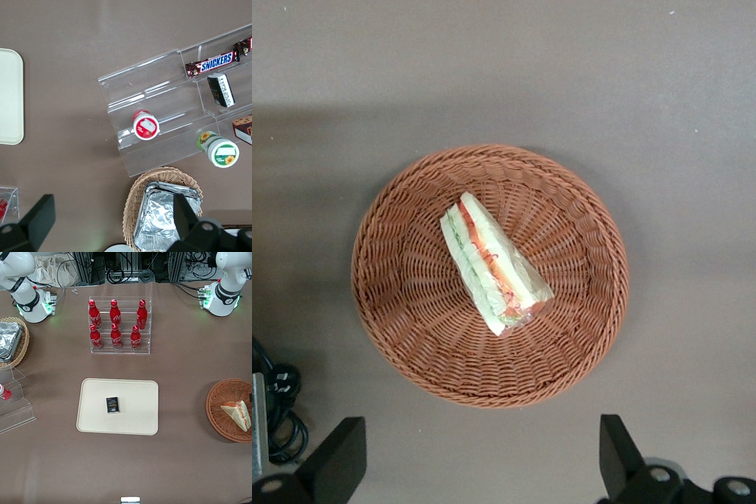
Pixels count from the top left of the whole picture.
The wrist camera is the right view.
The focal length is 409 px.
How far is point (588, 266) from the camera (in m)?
0.469
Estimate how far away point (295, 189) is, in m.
0.458
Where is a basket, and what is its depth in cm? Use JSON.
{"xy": [391, 316], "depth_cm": 46.4}
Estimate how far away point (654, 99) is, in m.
0.434
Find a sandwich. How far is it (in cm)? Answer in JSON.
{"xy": [491, 264], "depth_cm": 38.1}
